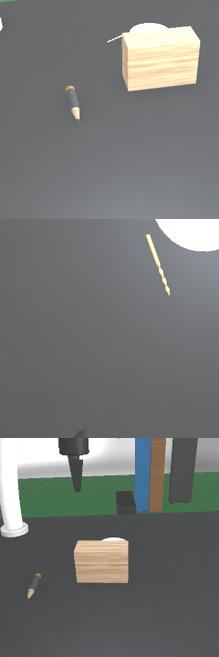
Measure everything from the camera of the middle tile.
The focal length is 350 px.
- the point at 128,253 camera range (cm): 30.4
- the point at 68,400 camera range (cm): 37.3
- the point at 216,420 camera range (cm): 35.4
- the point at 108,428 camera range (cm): 37.9
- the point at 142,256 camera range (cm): 30.2
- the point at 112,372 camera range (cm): 35.1
